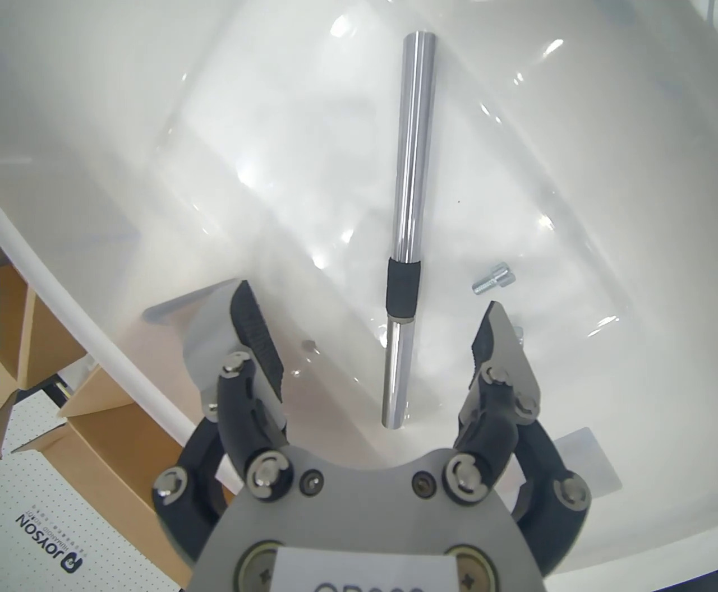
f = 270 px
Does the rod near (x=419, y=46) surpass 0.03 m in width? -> no
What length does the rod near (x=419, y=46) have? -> 23.9 cm
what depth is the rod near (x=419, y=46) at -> 11.7 cm
